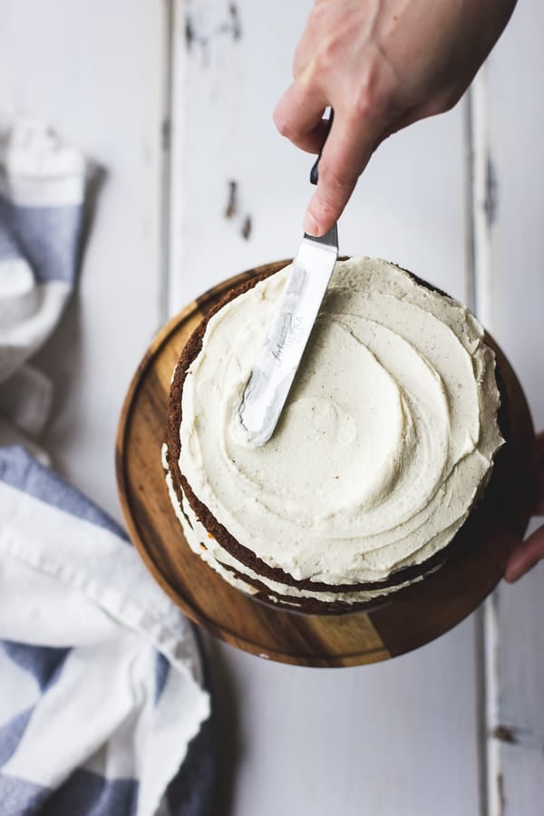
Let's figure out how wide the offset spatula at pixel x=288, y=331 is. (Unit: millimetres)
The physical width of the offset spatula at pixel x=288, y=331 comes out to 23 millimetres.
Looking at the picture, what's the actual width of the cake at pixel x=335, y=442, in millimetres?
The real-world width of the cake at pixel x=335, y=442 is close to 197 millimetres.
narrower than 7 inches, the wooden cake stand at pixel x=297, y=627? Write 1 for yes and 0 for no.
0
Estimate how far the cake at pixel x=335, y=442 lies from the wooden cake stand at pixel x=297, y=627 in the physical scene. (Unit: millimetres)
The real-world distance between the wooden cake stand at pixel x=297, y=627 and the cake at pixel x=335, y=442 is approximately 159 millimetres.
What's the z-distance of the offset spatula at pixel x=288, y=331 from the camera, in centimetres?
Looking through the camera, the offset spatula at pixel x=288, y=331 is about 70.2 centimetres away.
